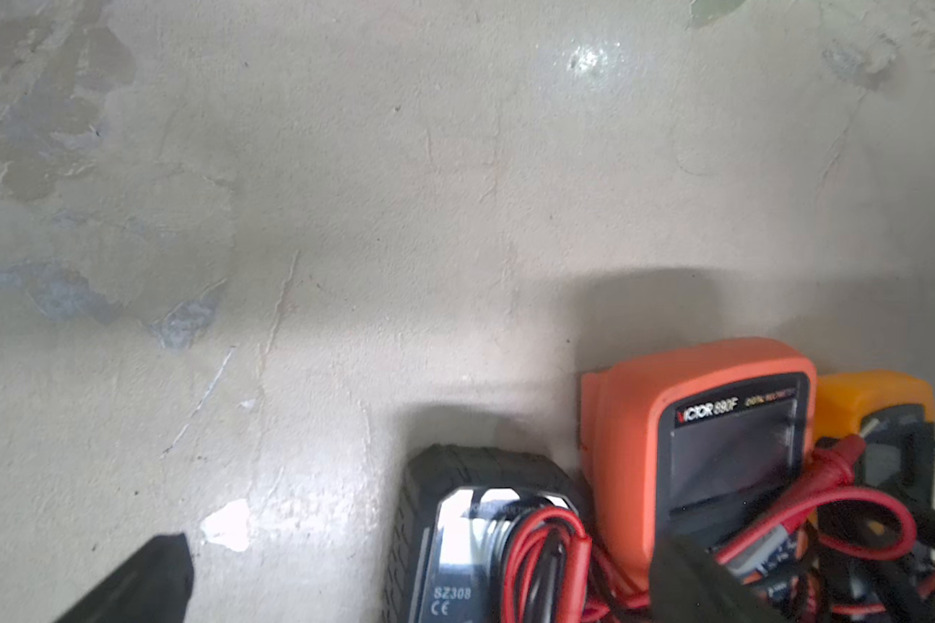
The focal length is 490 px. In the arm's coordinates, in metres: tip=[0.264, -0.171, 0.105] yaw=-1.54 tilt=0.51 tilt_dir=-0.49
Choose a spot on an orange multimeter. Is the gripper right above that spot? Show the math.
Orange multimeter: pixel (692, 419)
Spot straight below the gripper: (364, 425)
Error right in the image ≈ 0.101 m
Error up in the image ≈ 0.007 m
Image right, in the arm's axes = (cos(yaw), sin(yaw)) = (cos(-1.54), sin(-1.54)) = (0.031, -1.000)
Image up, in the arm's axes = (-sin(yaw), cos(yaw)) = (1.000, 0.031)
Move = error right * image right + error up * image up = 0.101 * (0.031, -1.000) + 0.007 * (1.000, 0.031) = (0.010, -0.101) m
New position = tip + move = (0.264, -0.171) + (0.010, -0.101) = (0.274, -0.272) m
Length of the move = sqrt(0.010^2 + (-0.101)^2) = 0.101 m
Lined up (within 0.02 m)? 0.101 >= 0.02, so no
